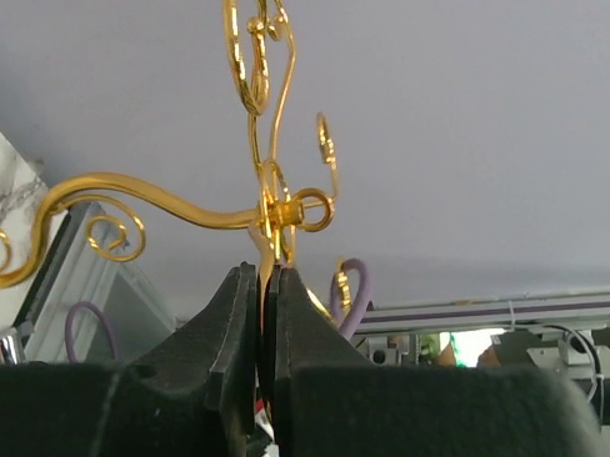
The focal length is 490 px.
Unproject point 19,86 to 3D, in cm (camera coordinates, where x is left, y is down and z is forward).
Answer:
(28.9, -14.4, 48.0)

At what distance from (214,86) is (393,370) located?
473 mm

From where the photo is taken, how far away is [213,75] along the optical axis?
46.3 cm

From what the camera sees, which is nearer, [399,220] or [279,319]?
[279,319]

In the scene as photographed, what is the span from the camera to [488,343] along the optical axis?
2.542 feet

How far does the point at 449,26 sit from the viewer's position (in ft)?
1.341

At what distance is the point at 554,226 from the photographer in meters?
0.597

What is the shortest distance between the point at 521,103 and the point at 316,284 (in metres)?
0.378

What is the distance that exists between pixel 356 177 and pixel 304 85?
0.441 feet

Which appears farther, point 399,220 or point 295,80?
point 399,220

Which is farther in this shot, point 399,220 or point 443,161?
point 399,220

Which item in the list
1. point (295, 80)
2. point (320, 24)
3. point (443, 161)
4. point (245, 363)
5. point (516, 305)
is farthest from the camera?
point (516, 305)

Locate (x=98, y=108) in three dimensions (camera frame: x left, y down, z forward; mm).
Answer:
(216, -126, 499)

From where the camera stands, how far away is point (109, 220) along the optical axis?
0.608 m

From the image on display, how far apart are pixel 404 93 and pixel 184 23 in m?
0.211

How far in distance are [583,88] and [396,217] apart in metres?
0.240

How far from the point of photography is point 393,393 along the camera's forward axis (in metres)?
0.033

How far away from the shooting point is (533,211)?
0.579m

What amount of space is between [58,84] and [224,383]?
50.4cm

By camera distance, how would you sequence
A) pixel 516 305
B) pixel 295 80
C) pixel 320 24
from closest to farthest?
1. pixel 320 24
2. pixel 295 80
3. pixel 516 305

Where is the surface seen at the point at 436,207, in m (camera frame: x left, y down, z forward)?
(-0.156, -0.025, 0.584)

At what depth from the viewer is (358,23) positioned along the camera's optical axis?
412 mm

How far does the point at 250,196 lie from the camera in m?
0.590
